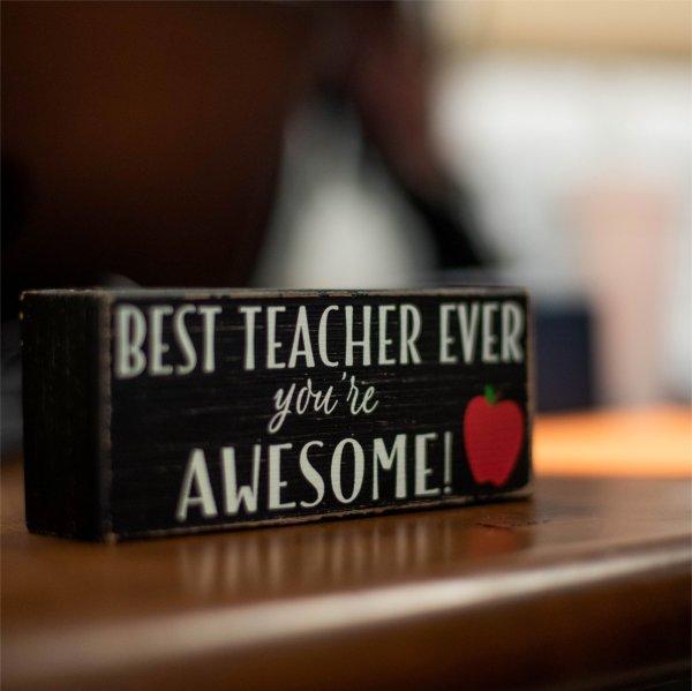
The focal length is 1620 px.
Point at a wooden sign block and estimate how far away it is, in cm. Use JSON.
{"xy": [269, 406], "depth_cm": 61.3}
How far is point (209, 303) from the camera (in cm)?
59.9
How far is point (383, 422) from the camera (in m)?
0.644
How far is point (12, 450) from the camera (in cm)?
91.3
